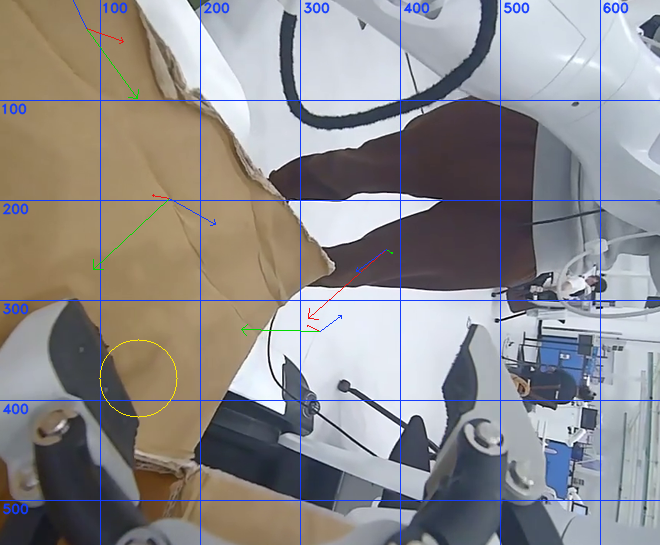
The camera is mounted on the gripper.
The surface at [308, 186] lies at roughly 108 cm from the camera.
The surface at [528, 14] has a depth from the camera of 24 cm.
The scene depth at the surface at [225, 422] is 71 cm.
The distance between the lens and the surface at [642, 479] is 429 cm.
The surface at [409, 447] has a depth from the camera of 134 cm.
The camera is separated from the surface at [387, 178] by 90 cm.
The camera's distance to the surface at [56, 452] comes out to 6 cm.
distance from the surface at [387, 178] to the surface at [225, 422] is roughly 65 cm
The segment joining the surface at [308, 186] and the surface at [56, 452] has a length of 105 cm.
